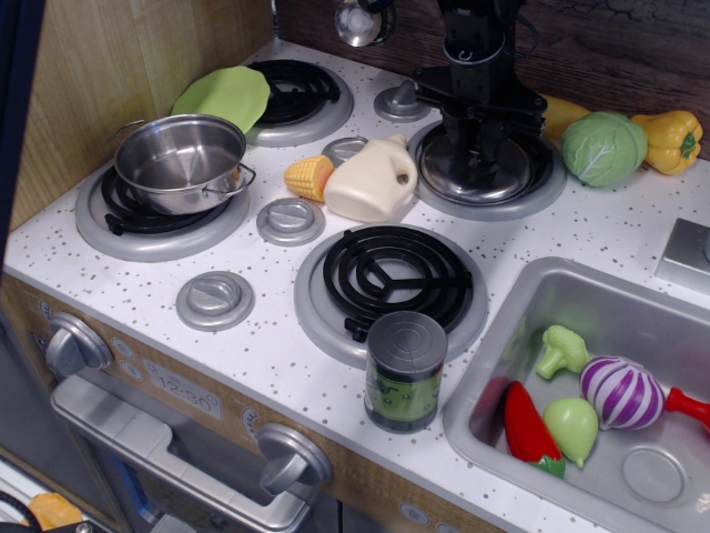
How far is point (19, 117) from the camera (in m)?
0.171
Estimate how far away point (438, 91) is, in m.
0.519
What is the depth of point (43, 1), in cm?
16.4
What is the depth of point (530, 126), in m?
0.486
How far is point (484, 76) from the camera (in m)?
0.459
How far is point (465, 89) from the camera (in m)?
0.480
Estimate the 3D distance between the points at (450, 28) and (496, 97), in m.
0.067
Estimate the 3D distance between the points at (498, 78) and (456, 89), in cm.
3.0
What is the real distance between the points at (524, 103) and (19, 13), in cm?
37.4
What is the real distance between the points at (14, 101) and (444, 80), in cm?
37.6
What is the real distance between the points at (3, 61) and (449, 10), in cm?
32.1
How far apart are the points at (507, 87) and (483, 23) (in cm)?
7.2
